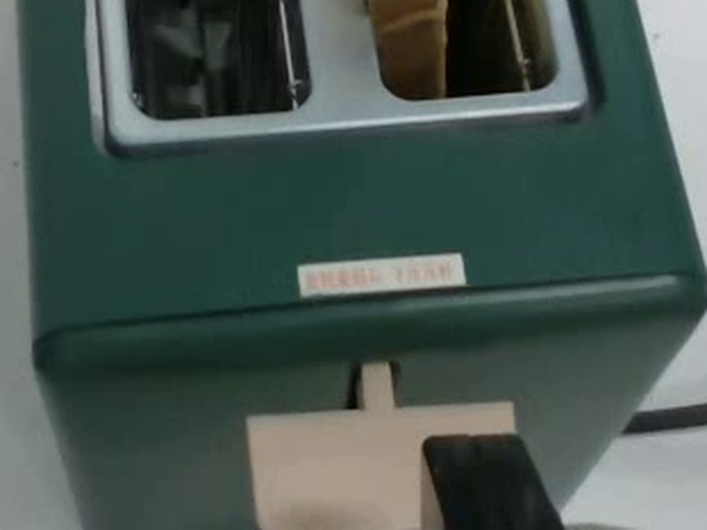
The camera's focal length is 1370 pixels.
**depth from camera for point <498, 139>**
Relative to the camera, point <498, 139> sits at a depth of 26.5cm.

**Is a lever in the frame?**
Yes.

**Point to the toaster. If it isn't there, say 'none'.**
<203, 287>

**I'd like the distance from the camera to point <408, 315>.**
Seen from the camera, point <408, 315> lies at a depth of 24.9cm.

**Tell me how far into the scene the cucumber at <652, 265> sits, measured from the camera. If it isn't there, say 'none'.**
none

